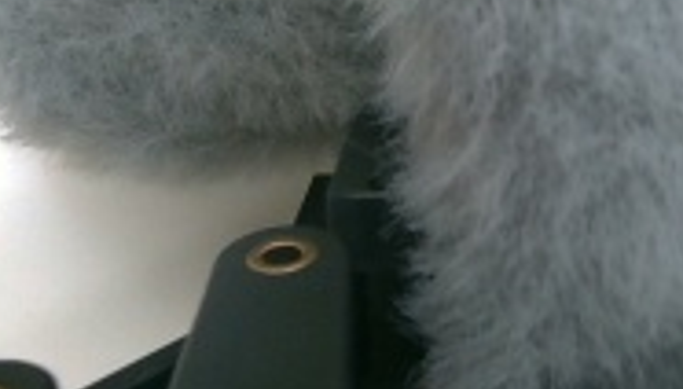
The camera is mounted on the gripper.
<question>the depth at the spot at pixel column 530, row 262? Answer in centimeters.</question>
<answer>About 7.3 centimetres</answer>
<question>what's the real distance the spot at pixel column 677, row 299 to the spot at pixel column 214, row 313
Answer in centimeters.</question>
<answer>About 4.2 centimetres</answer>
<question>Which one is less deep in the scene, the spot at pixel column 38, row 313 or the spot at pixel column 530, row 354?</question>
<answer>The spot at pixel column 530, row 354</answer>
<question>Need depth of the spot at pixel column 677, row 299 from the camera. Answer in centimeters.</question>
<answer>About 7.1 centimetres</answer>
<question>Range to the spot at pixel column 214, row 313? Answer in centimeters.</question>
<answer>About 7.0 centimetres</answer>
